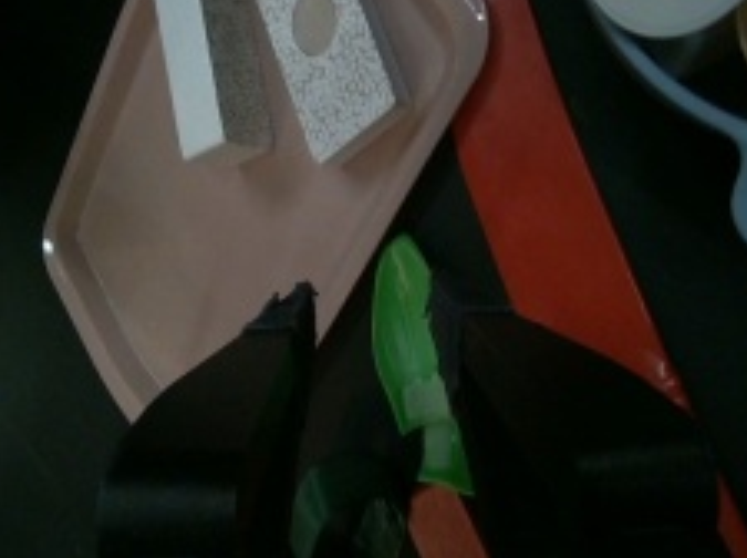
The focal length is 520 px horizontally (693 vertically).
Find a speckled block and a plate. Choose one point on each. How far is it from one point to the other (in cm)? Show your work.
Speckled block: at (204, 1), depth ≈ 20.7 cm
Plate: at (157, 260), depth ≈ 26.8 cm
Offset in the image plane ≈ 8.9 cm
Depth offset = 26.8 − 20.7 = 6.1 cm
Distance = √(offset in the image plane² + depth offset²) = √(8.9² + 6.1²) = 10.8 cm
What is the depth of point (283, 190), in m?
0.233
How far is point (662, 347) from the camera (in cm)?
17.2
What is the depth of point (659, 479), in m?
0.071
